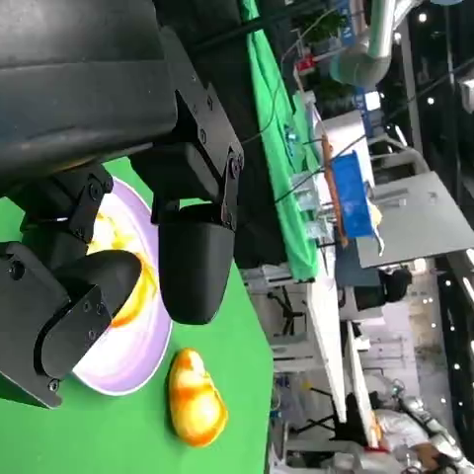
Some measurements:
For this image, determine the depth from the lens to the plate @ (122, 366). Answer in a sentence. The depth is 36.2 centimetres.
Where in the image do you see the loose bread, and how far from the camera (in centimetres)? (196, 399), 41.1 centimetres
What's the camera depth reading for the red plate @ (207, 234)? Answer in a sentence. The camera can't see the red plate from here.
